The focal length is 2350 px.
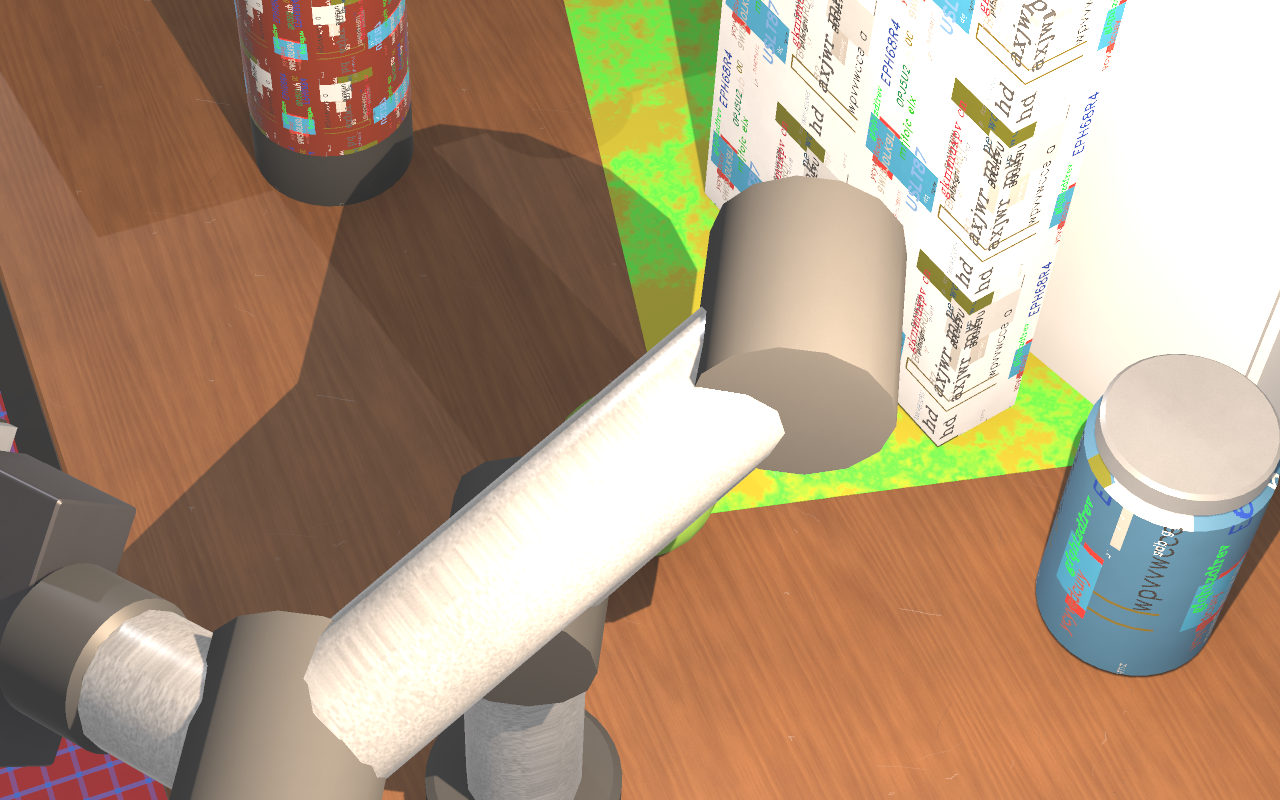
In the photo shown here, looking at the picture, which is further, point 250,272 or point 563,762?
point 250,272

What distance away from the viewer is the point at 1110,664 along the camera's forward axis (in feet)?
3.649

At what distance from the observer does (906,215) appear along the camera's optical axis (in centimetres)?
112.1

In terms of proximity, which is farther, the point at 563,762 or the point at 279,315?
the point at 279,315

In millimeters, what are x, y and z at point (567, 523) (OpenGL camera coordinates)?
(-23, -39, -742)

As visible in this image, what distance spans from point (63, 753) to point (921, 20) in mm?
1325

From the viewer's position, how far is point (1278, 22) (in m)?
0.975

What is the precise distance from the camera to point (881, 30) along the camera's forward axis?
1067 millimetres

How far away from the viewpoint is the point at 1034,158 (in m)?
1.041

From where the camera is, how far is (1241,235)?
106.2cm

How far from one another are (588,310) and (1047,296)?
240mm

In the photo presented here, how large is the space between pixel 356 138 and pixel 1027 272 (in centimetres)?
36.6

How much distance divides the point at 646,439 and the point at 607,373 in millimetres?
478

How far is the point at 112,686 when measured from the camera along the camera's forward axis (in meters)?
0.769

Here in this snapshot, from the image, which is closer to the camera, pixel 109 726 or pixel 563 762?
pixel 109 726

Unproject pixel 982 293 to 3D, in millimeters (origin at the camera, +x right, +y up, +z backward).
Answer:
(161, 50, -1104)

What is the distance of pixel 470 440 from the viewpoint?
1191mm

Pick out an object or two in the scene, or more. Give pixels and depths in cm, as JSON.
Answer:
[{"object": "jar", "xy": [1158, 513], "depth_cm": 101.9}]
